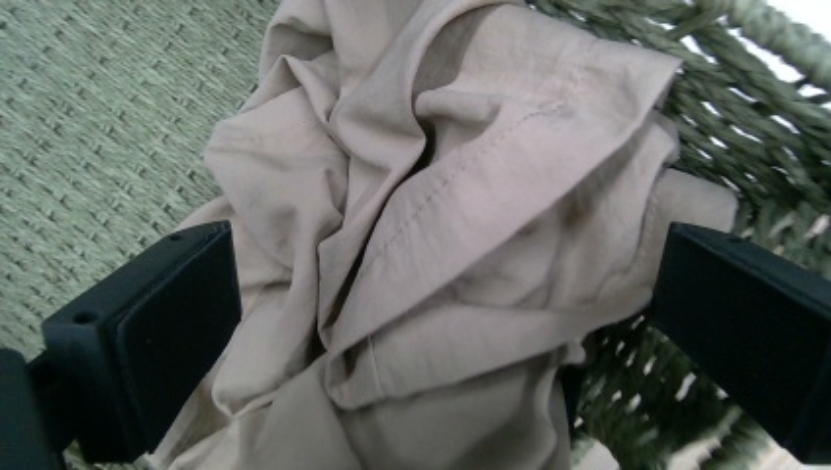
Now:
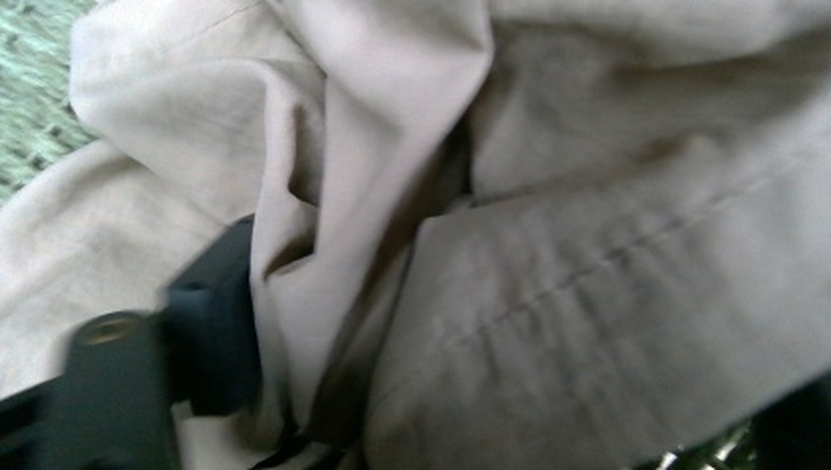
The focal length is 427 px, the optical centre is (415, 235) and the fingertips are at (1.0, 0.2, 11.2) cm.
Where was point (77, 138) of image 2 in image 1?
[193, 194]
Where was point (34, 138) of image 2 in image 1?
[167, 194]
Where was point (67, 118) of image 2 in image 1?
[188, 181]
